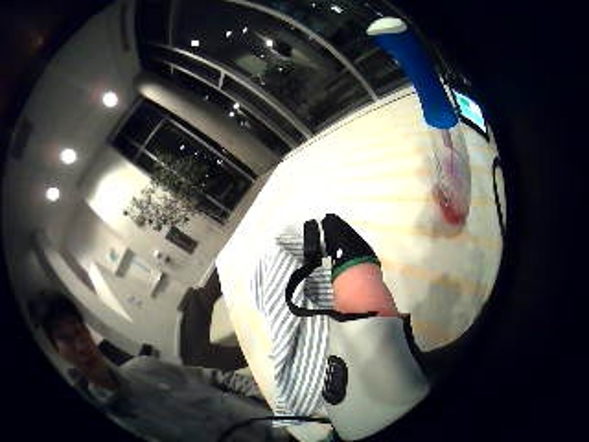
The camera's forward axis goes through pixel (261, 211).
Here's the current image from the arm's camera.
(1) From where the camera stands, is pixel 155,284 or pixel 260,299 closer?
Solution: pixel 260,299
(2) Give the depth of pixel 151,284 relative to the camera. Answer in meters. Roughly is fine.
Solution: 2.5
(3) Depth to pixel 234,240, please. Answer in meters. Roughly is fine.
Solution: 0.9
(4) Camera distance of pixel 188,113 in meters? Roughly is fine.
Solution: 1.9
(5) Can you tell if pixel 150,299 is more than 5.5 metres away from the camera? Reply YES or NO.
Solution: NO.
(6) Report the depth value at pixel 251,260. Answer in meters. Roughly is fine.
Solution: 0.5
